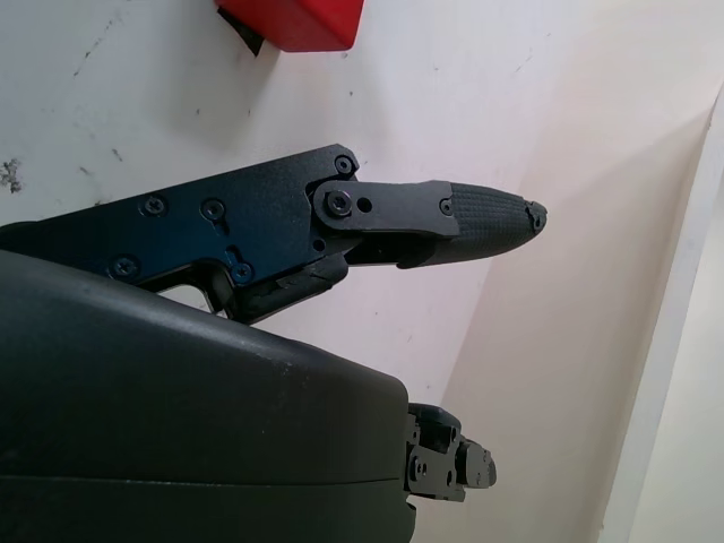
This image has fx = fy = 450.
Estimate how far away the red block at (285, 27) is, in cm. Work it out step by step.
Real span ≈ 5.9 cm
Edges: (233, 27), (358, 27)
Apparent span = 358 − 233 = 125 px
Distance = focal length × real span / apparent span = 450 × 5.9 / 125 = 21.2 cm
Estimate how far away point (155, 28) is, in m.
0.178
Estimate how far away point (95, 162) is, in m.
0.172
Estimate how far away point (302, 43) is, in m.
0.220
